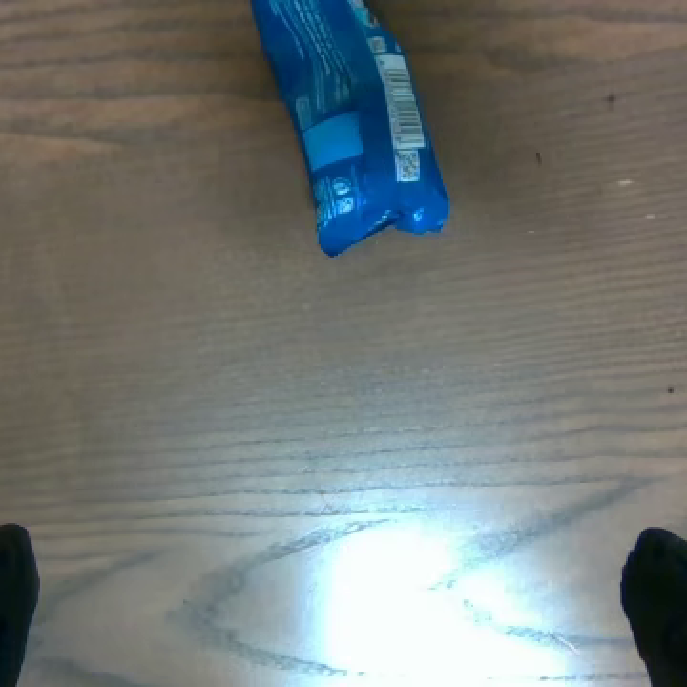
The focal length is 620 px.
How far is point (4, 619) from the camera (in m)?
0.093
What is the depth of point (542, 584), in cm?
27.6
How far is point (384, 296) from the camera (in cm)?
27.0
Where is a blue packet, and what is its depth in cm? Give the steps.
Position in the image: (334, 56)
Endpoints: (296, 130), (414, 96)
Size in pixels = √((414 - 296)² + (130 - 96)²) = 123 px
Real size ≈ 4.6 cm
Depth = focal length × real size / size in pixels = 620 × 4.6 / 123 = 23.2 cm
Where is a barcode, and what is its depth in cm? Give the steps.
Position in the image: (394, 73)
Endpoints: (392, 55), (410, 147)
Size in pixels = √((410 - 392)² + (147 - 55)²) = 94 px
Real size ≈ 3.5 cm
Depth = focal length × real size / size in pixels = 620 × 3.5 / 94 = 23.1 cm
